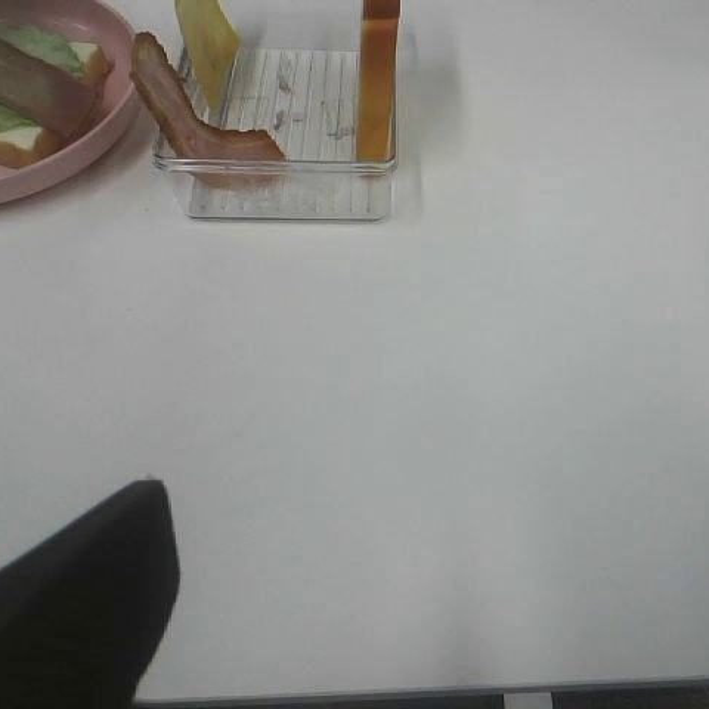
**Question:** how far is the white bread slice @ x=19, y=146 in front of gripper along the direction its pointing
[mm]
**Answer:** Estimated 346 mm.

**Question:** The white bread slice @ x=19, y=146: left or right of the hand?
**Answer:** Hmm, left.

